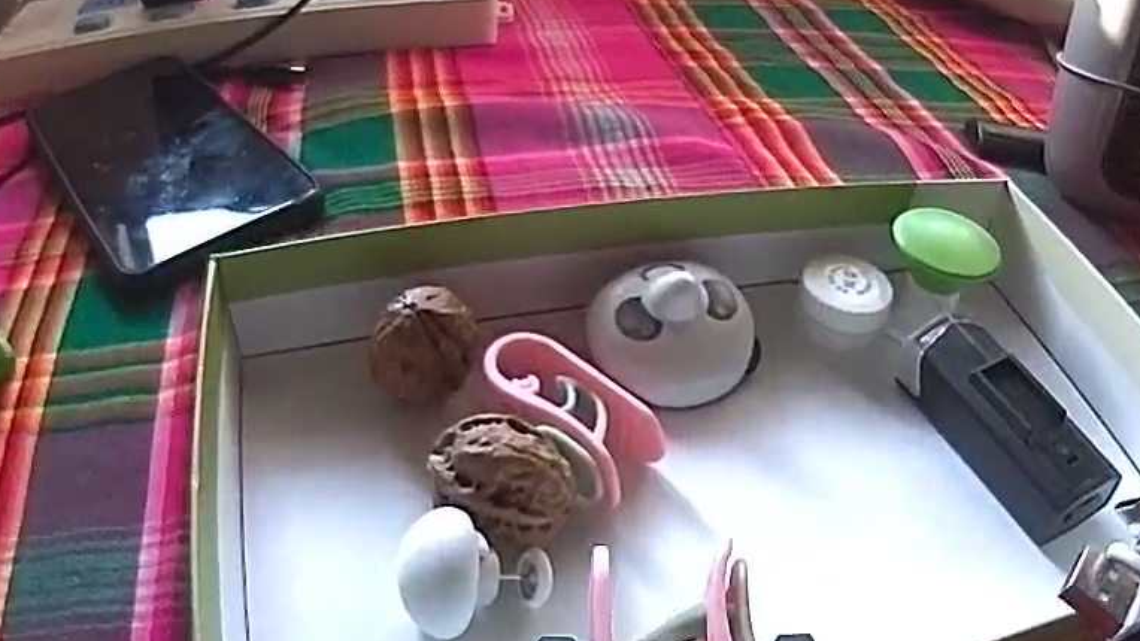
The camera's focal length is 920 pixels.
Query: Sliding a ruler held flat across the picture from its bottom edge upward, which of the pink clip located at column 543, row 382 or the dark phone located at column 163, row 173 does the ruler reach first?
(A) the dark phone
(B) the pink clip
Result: B
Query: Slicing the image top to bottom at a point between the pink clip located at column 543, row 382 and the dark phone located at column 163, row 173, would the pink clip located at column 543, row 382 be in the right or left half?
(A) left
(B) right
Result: B
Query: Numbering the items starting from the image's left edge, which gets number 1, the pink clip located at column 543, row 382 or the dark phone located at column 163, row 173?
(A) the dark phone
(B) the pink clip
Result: A
